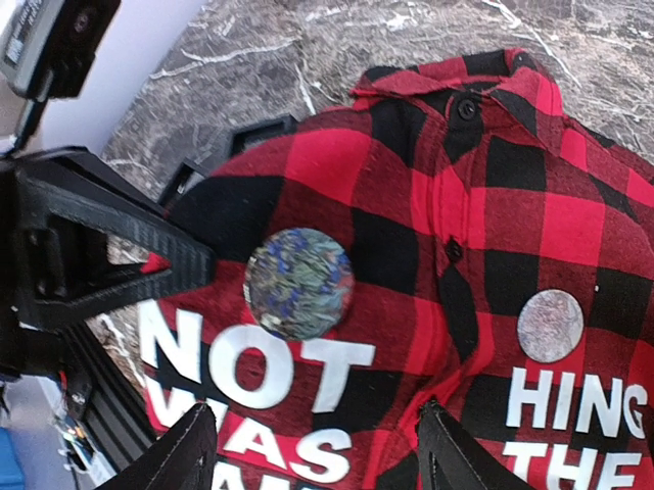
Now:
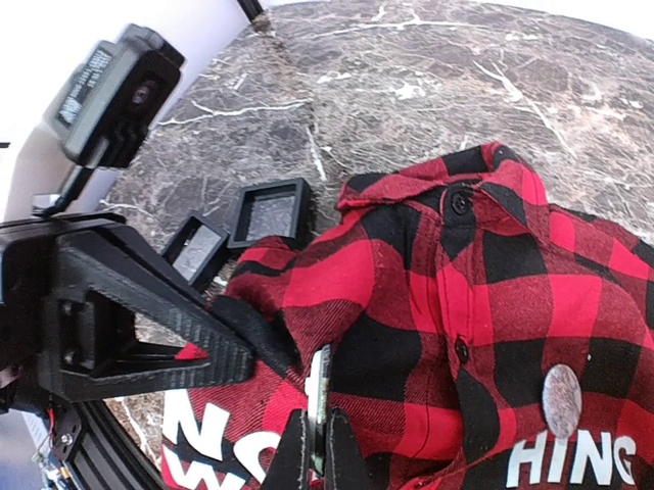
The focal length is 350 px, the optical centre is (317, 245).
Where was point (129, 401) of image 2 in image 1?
[133, 355]
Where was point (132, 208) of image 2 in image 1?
[128, 164]
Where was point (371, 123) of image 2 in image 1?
[361, 56]
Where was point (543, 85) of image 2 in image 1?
[543, 12]
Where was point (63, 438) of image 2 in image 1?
[74, 397]
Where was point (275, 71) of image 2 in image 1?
[264, 13]
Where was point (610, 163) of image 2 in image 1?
[618, 93]
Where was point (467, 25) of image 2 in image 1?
out of view
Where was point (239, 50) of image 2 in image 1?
out of view
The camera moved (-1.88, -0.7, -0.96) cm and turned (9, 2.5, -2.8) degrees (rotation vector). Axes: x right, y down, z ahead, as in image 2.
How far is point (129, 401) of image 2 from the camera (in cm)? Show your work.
Match in image 1: (133, 355)
Lens distortion: too large to triangulate
Depth ≈ 29.5 cm
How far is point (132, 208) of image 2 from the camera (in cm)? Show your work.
Match in image 1: (128, 164)
Lens distortion: too large to triangulate
Depth ≈ 43.5 cm
